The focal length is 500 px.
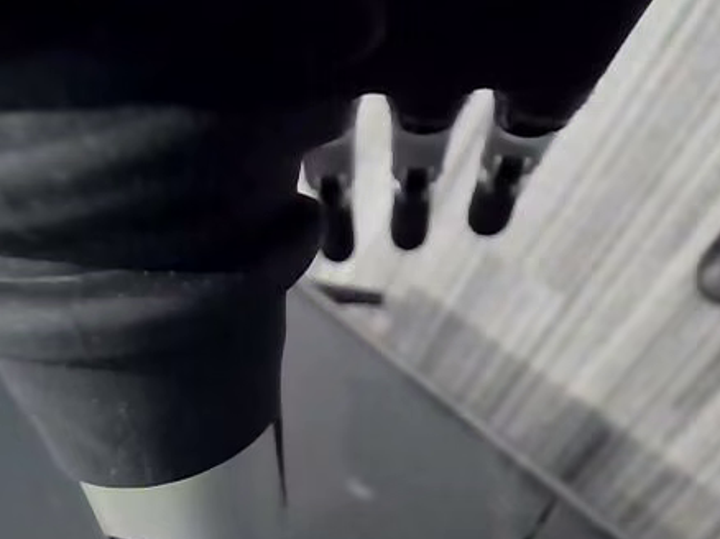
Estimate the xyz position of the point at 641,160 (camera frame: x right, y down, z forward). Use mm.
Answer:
(309, -119, 549)

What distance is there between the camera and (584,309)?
566 mm

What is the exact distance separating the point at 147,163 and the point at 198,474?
39mm

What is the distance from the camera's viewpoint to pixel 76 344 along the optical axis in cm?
5.0

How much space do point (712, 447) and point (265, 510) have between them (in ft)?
1.950

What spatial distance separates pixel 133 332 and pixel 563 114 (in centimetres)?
8.1

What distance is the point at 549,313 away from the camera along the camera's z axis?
0.587 m

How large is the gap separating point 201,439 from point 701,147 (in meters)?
0.613

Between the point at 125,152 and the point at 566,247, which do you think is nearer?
the point at 125,152

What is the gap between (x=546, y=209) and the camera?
59.3cm

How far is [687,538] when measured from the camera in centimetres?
51.6

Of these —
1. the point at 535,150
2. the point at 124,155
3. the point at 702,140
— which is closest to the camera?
the point at 124,155

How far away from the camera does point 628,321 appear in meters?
0.541

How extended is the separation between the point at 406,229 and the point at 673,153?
497mm

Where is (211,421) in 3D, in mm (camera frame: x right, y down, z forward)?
(-18, 19, 60)

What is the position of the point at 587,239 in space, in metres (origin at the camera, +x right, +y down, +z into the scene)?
(0.259, -0.034, 0.566)

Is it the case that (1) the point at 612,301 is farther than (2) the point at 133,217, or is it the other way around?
(1) the point at 612,301

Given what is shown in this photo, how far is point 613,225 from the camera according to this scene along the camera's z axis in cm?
55.5

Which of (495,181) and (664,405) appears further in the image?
(664,405)

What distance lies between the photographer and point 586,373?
56.6cm

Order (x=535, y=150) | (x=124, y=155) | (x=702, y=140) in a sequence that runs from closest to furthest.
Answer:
(x=124, y=155) → (x=535, y=150) → (x=702, y=140)

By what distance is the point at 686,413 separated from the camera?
51.4 cm

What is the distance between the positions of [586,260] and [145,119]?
589 mm
